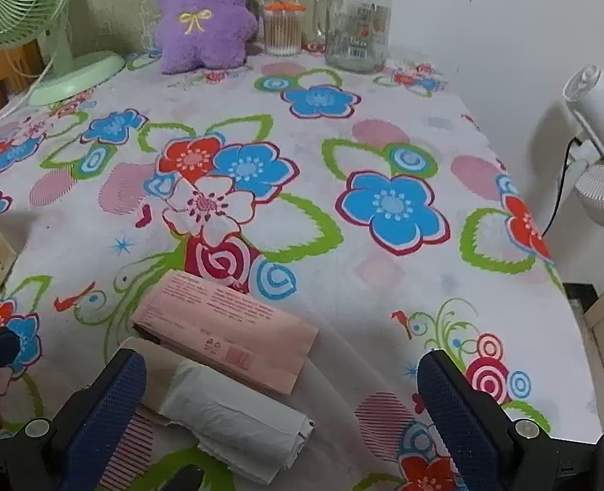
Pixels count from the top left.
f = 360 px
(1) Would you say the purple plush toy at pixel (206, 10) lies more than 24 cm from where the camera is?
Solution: yep
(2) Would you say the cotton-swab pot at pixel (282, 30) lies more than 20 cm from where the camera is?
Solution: yep
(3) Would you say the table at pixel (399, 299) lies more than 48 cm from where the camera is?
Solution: nope
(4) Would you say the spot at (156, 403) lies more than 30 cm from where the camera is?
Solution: nope
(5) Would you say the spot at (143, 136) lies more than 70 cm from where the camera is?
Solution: nope
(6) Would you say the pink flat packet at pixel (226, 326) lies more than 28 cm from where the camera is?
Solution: nope
